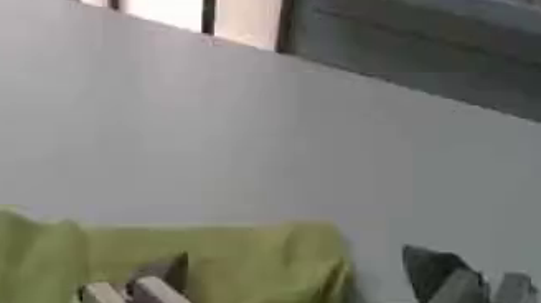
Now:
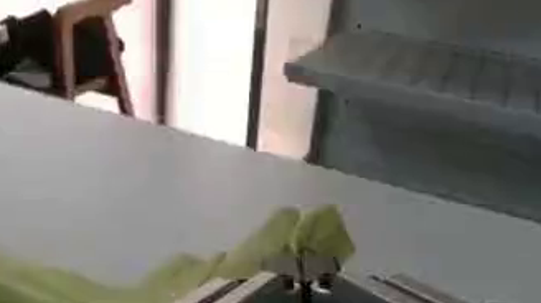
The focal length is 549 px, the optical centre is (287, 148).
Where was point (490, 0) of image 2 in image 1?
out of view
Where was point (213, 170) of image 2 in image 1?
[142, 54]
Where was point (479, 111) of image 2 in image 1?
[464, 1]
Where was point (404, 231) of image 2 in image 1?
[385, 131]
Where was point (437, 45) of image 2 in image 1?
out of view
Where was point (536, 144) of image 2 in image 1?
[519, 43]
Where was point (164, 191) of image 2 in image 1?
[73, 80]
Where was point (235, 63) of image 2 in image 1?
out of view
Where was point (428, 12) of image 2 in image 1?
out of view
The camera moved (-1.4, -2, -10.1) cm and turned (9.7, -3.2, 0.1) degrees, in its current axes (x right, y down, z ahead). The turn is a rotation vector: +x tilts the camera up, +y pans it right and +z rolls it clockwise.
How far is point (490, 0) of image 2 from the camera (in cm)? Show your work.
Match in image 1: out of view, so can't triangulate
Depth by eye ≈ 124.1 cm
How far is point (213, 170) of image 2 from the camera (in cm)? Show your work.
Match in image 1: (142, 54)
Lens distortion: small
Corrected for the turn = (142, 54) rotated by (-9.7, 3.2, -0.1) degrees = (176, 149)
Disparity in x = 176 − 213 = -37 px
Pixels from centre = 176 − 287 = -111 px
Depth = (focal length × move right − pixels from centre × move ahead) / disparity = (549 × (-1.4) − (-111) × (-10.1)) / (-37) = (-768.6 − 1121.1) / (-37) = -1889.7 / (-37) = 51.1 cm
